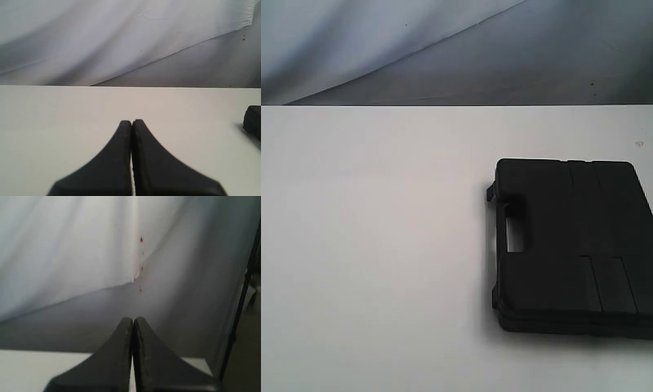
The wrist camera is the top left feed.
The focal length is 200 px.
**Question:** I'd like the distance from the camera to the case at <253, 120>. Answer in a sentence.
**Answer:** Looking through the camera, the case at <253, 120> is about 46 cm away.

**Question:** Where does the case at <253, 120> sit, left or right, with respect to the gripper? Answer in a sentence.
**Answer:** Aligning the TCP with the case at <253, 120> requires a shift to the right.

